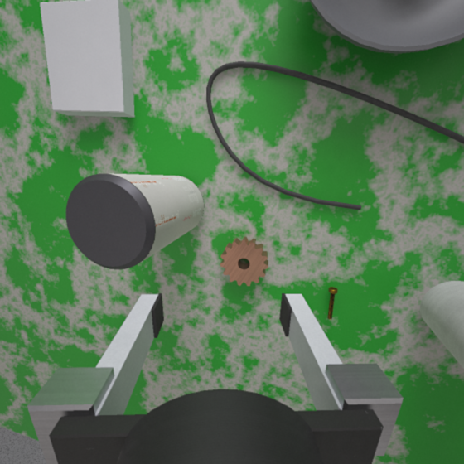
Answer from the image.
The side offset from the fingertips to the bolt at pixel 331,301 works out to 4.8 inches right.
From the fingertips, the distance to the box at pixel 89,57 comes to 10.7 inches.
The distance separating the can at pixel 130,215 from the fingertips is 3.3 inches.
